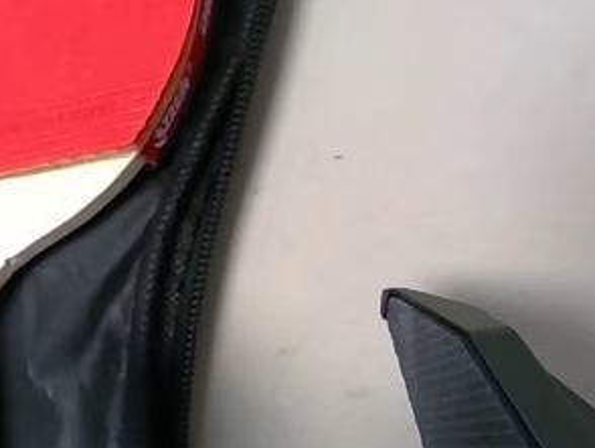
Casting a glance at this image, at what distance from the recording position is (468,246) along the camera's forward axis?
16.0 centimetres

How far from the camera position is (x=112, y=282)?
0.165 meters

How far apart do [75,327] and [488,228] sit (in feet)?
0.282

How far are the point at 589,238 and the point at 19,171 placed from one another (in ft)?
0.376

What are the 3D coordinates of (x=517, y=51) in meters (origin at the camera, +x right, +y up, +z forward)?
(0.042, 0.033, 0.167)

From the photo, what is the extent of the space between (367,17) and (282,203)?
4.3 cm

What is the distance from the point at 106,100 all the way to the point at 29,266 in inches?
1.58

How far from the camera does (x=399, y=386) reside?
0.156 metres

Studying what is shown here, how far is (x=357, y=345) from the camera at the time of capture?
0.524ft

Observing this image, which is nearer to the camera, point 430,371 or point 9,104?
point 430,371

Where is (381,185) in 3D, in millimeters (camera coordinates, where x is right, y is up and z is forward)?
(16, 7, 166)

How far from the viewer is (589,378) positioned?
150 mm

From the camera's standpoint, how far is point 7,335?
6.62 inches

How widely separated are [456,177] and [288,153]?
0.113 feet

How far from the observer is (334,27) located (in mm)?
177

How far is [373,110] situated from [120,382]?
7.7cm

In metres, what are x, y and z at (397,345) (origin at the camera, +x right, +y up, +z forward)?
(0.016, -0.020, 0.135)

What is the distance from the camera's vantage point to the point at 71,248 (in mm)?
168

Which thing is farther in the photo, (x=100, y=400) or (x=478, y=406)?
(x=100, y=400)

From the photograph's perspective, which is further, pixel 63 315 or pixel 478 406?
pixel 63 315

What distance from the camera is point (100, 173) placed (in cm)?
16.4
